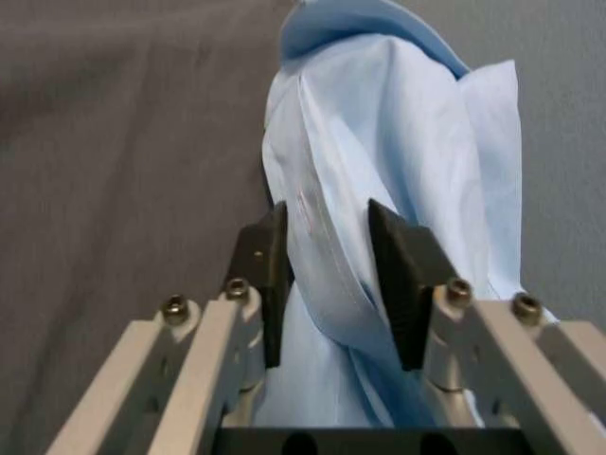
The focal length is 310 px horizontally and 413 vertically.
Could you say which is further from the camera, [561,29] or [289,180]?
[561,29]

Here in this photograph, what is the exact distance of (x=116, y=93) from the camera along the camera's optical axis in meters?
0.162

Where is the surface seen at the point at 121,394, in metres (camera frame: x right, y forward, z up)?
(-0.038, 0.065, -0.026)

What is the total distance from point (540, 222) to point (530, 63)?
0.375 ft

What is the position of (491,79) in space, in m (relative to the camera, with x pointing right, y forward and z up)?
(0.111, 0.176, 0.065)

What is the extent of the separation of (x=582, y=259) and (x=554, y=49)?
146 mm

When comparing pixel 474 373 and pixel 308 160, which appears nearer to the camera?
pixel 474 373

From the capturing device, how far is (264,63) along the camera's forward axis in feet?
0.781

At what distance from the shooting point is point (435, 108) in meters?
0.153

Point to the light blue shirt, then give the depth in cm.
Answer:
(398,122), 15.1 cm

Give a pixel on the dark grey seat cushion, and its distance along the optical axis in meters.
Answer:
[113, 141], 0.151 meters

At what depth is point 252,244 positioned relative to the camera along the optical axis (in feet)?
0.378

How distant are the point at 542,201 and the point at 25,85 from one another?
0.396 metres

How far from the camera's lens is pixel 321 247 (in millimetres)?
145

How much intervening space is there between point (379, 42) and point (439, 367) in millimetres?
126

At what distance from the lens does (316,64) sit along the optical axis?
0.164 metres

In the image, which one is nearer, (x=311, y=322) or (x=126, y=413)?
(x=126, y=413)

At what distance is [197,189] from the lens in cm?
16.5

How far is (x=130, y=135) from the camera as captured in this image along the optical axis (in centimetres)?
15.5
